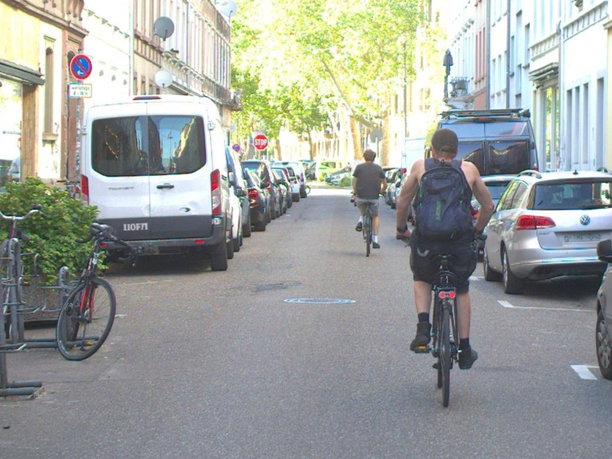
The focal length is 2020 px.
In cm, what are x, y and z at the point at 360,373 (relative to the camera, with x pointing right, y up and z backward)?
(40, -104, -1471)

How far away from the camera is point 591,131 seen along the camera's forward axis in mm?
51439

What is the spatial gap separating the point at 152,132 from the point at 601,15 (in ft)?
73.7

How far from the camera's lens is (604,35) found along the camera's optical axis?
47950 mm

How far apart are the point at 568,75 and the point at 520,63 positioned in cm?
1922

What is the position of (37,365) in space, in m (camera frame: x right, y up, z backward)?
(-2.04, -1.03, -15.43)

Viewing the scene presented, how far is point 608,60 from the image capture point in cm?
4699

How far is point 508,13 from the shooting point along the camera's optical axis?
256ft

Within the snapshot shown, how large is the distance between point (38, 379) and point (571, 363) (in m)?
4.31

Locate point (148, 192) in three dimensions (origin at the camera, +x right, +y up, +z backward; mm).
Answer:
(-2192, 509, -28125)

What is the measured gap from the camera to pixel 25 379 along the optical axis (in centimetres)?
1400

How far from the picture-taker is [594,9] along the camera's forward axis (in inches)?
1975

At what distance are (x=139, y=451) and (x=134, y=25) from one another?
143ft

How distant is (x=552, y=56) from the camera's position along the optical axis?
60.4m

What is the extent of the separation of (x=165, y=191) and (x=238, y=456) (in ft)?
58.6

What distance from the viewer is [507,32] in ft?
256

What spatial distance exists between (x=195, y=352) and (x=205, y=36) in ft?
206

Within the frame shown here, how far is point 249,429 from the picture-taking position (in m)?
11.6
